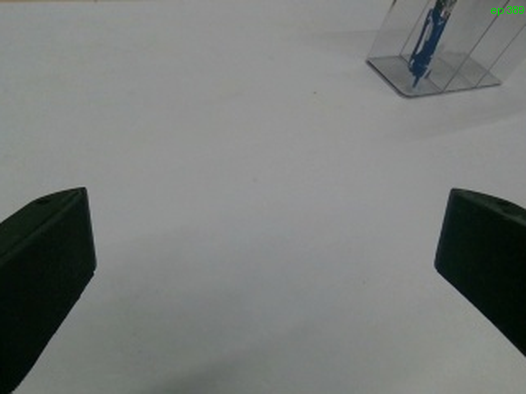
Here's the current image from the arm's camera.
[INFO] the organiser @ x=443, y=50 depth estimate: 268 millimetres
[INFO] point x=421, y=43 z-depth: 272 millimetres
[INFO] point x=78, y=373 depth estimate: 126 millimetres
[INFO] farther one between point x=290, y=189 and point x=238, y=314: Point x=290, y=189
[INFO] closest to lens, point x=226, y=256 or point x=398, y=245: Point x=226, y=256
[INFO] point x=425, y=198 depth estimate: 227 millimetres
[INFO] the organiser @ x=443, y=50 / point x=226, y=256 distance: 225 millimetres
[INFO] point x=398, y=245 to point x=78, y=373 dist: 163 millimetres
